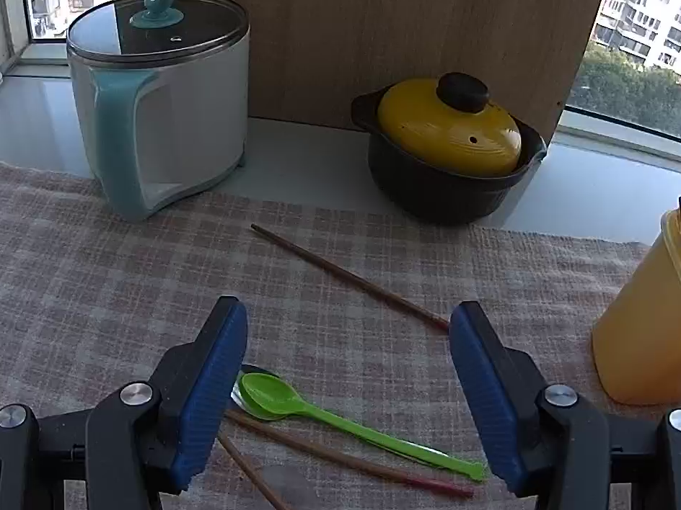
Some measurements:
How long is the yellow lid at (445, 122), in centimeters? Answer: 14.1 centimeters
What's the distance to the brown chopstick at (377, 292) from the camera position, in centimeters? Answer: 35.2 centimeters
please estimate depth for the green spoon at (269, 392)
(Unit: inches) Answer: 10.7 inches
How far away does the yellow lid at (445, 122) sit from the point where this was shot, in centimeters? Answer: 38.4 centimeters
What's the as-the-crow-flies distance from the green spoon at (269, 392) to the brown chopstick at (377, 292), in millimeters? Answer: 123 millimeters
